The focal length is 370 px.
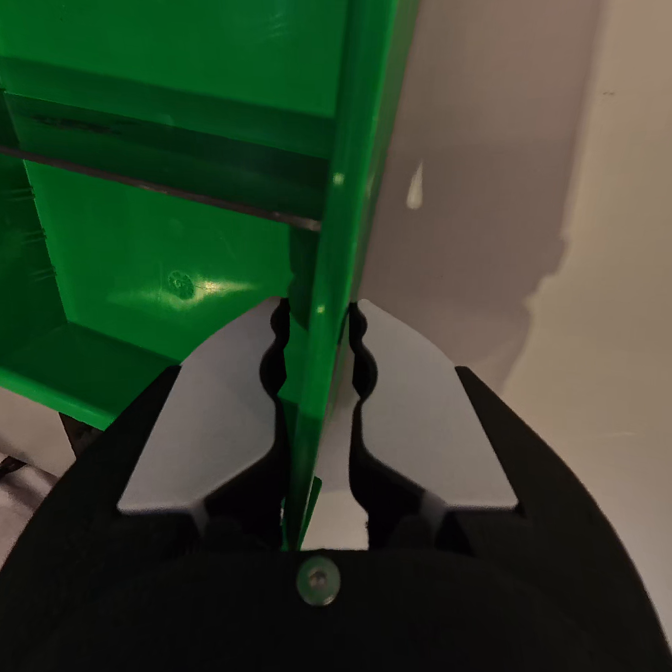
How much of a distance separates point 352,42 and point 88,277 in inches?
7.98

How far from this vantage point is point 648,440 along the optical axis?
161mm

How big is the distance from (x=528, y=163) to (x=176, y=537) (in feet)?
0.47

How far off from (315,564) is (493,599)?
24 mm

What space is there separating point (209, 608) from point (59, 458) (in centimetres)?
40.6

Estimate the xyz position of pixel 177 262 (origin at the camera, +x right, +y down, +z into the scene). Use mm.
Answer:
(-80, -37, 180)

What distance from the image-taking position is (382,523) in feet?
0.26

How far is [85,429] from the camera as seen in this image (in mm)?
274

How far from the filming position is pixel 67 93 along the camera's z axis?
153mm

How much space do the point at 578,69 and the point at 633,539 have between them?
0.21 m

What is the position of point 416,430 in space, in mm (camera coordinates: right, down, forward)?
(16, 20, 79)

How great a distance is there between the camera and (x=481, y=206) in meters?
0.14

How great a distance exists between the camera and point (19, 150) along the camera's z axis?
0.325 ft

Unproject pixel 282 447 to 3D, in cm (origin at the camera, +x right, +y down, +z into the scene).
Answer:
(-1.1, 2.3, 7.5)

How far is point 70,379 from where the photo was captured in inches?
7.73

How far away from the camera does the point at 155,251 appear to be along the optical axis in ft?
0.59

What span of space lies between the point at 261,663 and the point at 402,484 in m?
0.03

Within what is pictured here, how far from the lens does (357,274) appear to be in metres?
0.13
